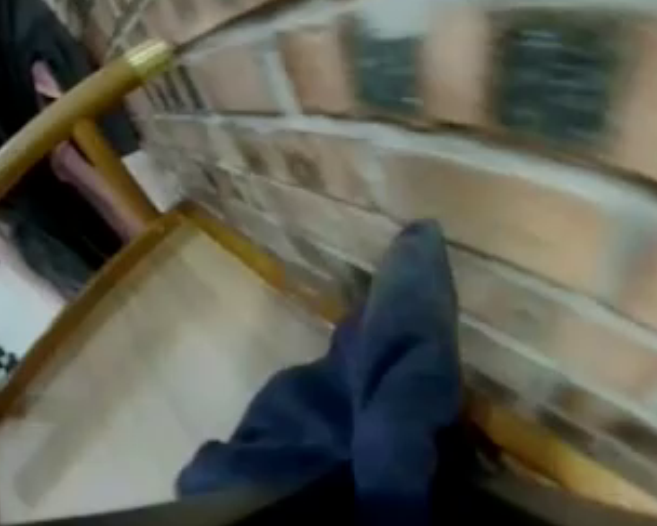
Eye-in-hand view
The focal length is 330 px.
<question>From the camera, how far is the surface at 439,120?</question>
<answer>12.6 cm.</answer>
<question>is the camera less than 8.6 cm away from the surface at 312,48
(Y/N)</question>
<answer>N.</answer>
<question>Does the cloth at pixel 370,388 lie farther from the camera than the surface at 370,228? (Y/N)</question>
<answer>N.</answer>
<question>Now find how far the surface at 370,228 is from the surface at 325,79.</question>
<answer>11.4 cm.</answer>
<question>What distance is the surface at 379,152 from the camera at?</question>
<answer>17.1 cm.</answer>
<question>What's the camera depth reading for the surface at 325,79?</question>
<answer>15.7 cm.</answer>
